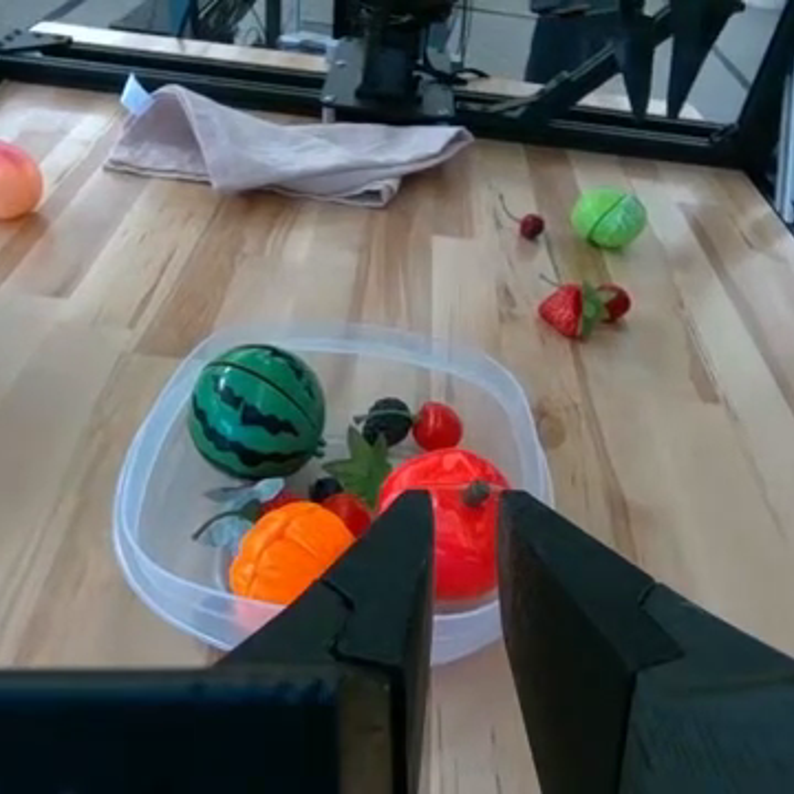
Question: The striped green ball less wide than 1 inch? Reply YES or NO.
Answer: NO.

Question: Let me know the depth of the striped green ball. (Unit: inches) Roughly is fine. Write numbers in words.
Answer: Twelve inches.

